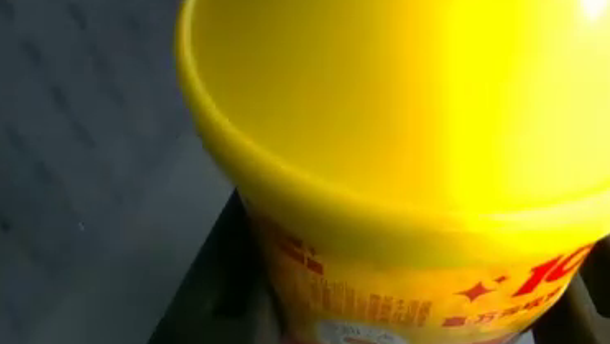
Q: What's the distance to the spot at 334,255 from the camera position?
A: 6.3 cm
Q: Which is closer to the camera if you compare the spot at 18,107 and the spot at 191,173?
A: The spot at 18,107
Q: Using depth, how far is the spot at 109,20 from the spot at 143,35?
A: 2.5 cm
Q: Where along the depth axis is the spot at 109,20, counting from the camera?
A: 25.7 cm
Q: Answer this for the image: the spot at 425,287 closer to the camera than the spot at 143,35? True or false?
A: True
